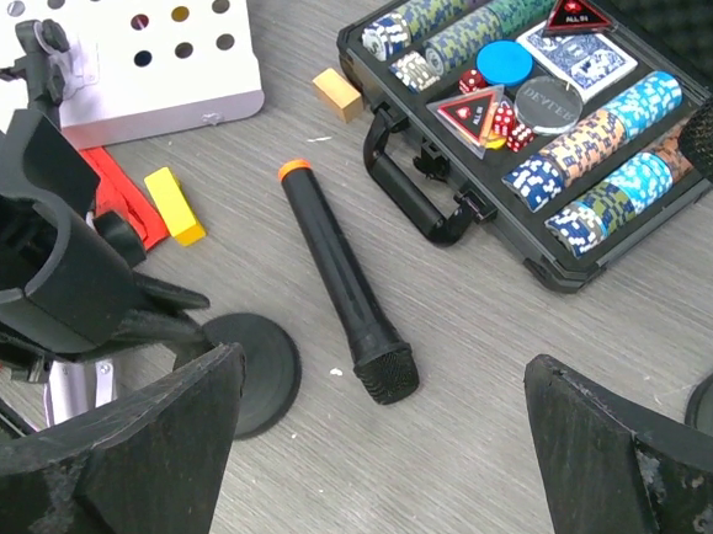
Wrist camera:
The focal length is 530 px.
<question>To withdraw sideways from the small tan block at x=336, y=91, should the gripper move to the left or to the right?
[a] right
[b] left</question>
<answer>[a] right</answer>
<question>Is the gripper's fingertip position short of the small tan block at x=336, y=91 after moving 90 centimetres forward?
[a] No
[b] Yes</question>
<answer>[a] No</answer>
